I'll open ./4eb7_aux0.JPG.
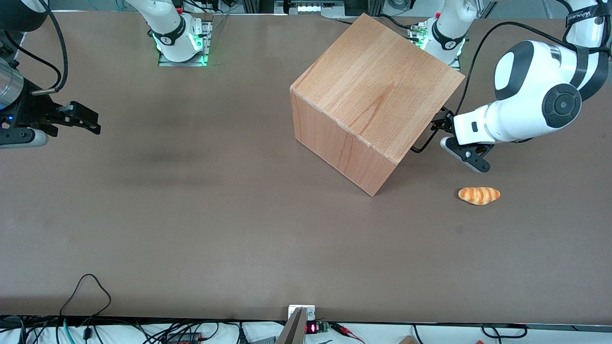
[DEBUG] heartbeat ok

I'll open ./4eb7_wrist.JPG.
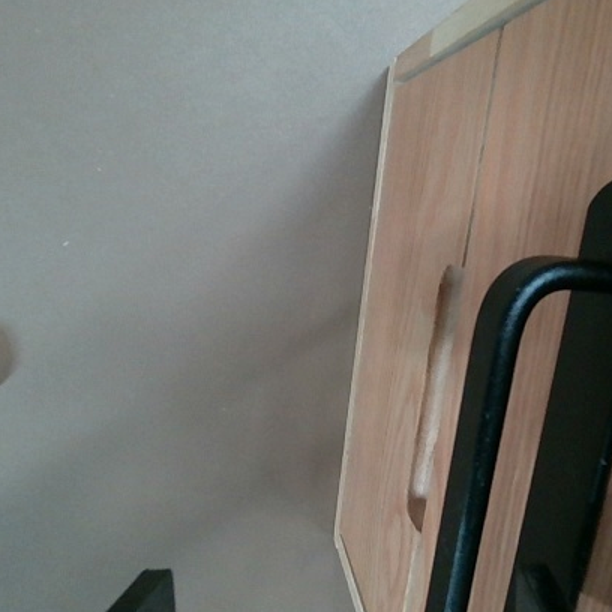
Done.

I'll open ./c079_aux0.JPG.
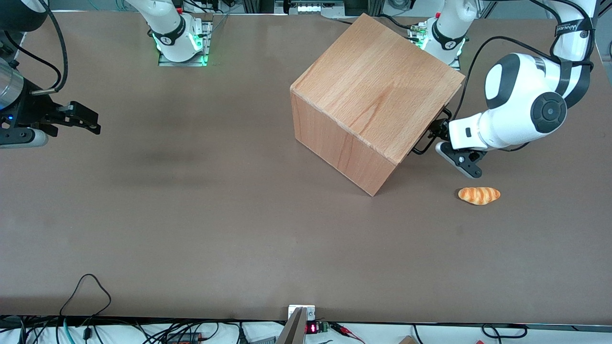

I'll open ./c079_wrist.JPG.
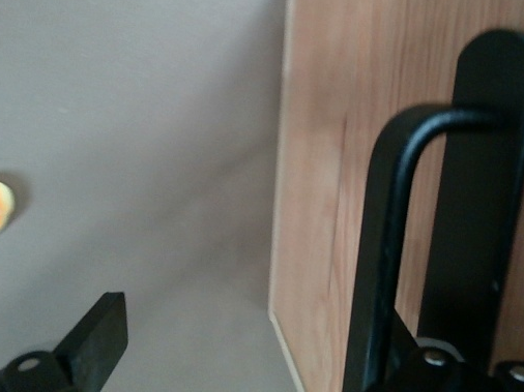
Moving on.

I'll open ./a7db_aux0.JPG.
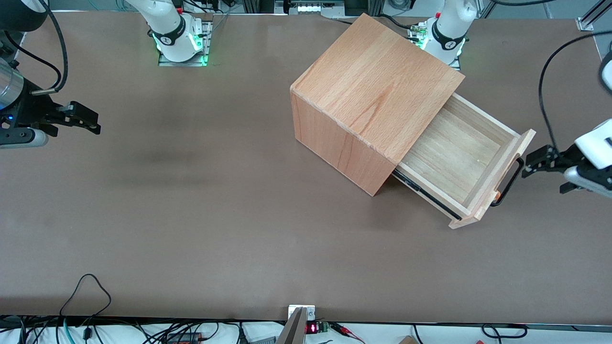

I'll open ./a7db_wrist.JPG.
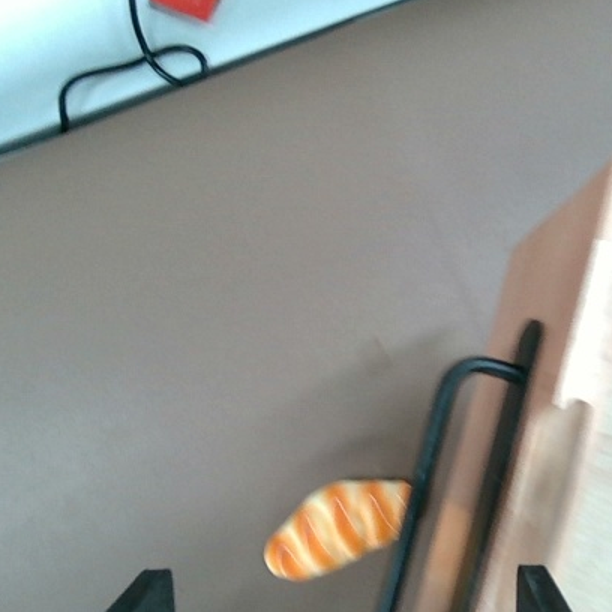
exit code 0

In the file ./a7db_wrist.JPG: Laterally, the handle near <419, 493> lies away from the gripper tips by 27 millimetres right.
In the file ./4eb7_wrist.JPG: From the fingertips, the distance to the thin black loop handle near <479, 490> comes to 46 millimetres.
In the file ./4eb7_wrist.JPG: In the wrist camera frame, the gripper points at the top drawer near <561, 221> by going up.
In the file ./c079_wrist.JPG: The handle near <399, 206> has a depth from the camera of 103 millimetres.
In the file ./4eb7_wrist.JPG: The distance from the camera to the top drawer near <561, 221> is 171 millimetres.
